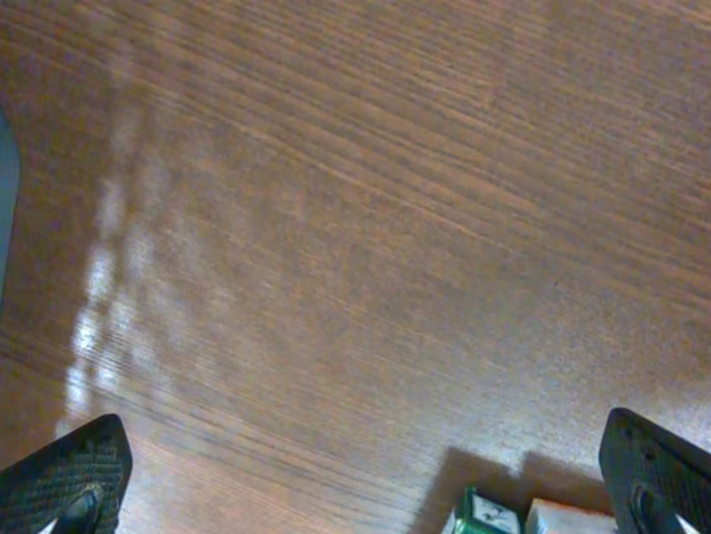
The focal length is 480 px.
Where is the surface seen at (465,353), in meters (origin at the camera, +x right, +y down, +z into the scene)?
(0.052, 0.041, 0.224)

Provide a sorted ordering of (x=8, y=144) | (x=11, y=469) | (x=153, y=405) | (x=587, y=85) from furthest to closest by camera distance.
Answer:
(x=153, y=405) > (x=8, y=144) > (x=587, y=85) > (x=11, y=469)

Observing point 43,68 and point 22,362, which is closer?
point 43,68

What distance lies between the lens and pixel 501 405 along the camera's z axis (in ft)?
0.746

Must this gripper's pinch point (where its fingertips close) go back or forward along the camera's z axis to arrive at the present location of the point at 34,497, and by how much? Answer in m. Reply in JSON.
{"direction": "back", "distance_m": 0.025}

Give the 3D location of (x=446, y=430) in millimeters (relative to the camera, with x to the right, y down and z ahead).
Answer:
(45, 81, 236)

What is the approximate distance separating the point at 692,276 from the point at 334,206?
15.7 centimetres

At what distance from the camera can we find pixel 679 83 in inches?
7.20

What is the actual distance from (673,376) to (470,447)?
0.098 m

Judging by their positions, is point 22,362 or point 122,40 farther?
point 22,362

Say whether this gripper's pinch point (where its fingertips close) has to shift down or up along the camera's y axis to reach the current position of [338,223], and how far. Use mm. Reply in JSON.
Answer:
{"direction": "up", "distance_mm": 54}

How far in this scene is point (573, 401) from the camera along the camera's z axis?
0.220m

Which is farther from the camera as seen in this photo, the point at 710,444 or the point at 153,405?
the point at 153,405

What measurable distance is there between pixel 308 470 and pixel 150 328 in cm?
11.2

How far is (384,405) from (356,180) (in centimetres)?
11.1

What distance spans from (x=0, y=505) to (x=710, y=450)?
26.4 centimetres

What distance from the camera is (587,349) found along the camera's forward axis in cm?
21.4

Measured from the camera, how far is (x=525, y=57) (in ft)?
0.626

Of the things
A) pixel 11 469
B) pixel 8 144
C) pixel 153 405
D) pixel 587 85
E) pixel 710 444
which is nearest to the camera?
pixel 11 469

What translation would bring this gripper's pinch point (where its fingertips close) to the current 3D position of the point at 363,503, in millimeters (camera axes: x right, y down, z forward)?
(3, 92, 159)

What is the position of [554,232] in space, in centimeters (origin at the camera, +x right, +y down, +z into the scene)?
(8.6, -1.5, 20.4)

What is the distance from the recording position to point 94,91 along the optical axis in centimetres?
22.7

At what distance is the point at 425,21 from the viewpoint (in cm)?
19.4

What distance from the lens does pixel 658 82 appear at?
0.184m

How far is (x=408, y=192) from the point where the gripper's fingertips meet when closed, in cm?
13.6

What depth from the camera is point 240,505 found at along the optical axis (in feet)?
0.884

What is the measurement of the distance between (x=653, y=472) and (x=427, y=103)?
16.2 cm
